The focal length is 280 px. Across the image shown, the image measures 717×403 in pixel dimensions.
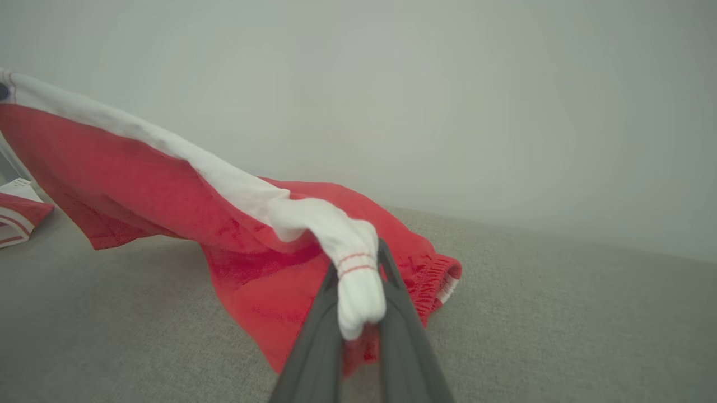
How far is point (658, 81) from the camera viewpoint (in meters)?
0.28

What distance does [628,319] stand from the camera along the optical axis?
21.4cm

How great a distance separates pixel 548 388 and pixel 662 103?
338mm

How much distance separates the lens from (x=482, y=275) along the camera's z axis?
257 millimetres

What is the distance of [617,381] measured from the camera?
0.17 m

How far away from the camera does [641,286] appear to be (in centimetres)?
24.4

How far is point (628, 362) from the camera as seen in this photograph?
0.18 metres

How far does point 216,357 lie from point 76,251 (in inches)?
9.35

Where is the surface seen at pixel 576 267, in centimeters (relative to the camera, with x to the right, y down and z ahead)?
(21.4, 4.4, 26.7)

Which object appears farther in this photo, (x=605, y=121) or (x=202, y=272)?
(x=605, y=121)

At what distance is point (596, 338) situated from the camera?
200 mm

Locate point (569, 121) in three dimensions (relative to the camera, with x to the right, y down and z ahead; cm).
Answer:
(25.5, -12.2, 32.8)

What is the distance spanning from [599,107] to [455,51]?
17.9 centimetres

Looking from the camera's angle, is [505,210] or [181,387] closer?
[181,387]

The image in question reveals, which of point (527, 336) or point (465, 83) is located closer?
point (527, 336)

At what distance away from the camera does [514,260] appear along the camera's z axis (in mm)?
275

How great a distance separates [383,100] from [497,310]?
0.31 m

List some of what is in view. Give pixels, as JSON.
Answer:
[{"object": "garment", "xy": [168, 190]}, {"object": "cloth", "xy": [13, 218]}]
